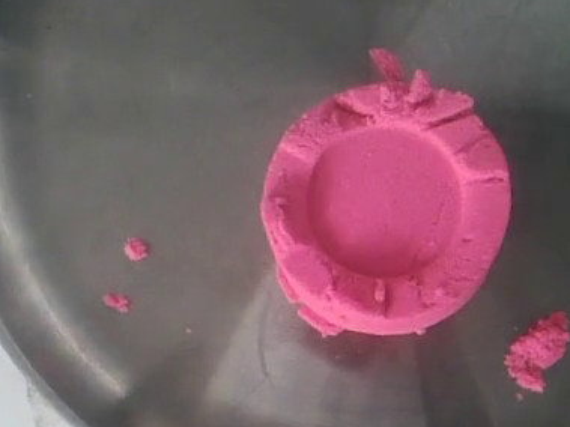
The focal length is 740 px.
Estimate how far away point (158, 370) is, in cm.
21.9
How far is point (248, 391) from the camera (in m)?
0.215
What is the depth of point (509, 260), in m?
0.205
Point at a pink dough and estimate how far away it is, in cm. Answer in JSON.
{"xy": [385, 206], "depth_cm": 18.6}
